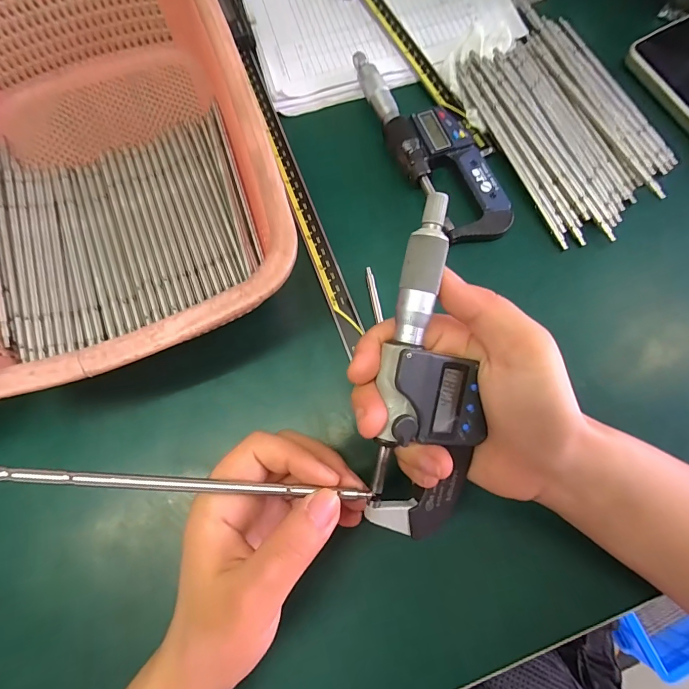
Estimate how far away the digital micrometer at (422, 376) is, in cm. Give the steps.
Endpoints: (446, 193), (418, 538)
Real span ≈ 16.0 cm
Span in the image = √((446 - 418)² + (538 - 193)²) = 346 px
Focal length ≈ 390 px
Depth = focal length × real span / span in the image = 390 × 16.0 / 346 = 18.0 cm
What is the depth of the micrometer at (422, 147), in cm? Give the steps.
Endpoints: (363, 52), (488, 239)
Real span ≈ 17.2 cm
Span in the image = √((488 - 363)² + (239 - 52)²) = 225 px
Depth = focal length × real span / span in the image = 390 × 17.2 / 225 = 29.8 cm
